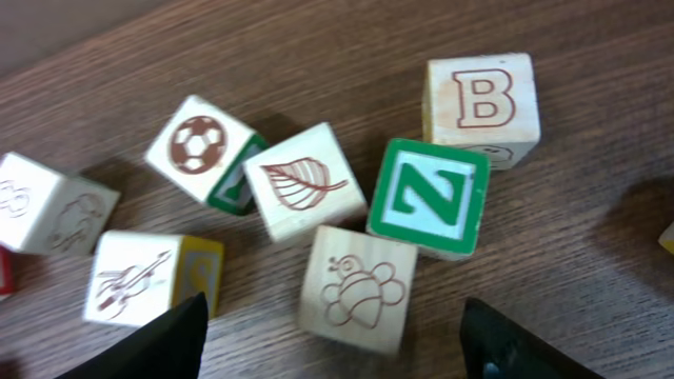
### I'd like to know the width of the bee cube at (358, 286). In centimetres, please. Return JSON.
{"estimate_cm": 3}

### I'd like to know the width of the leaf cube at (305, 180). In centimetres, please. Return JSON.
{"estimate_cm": 3}

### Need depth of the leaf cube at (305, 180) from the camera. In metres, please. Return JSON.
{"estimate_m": 0.11}

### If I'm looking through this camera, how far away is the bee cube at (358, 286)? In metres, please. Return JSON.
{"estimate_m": 0.10}

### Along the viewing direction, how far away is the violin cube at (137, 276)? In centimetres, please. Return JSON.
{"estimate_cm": 11}

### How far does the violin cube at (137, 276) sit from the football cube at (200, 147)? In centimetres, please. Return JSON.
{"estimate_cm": 5}

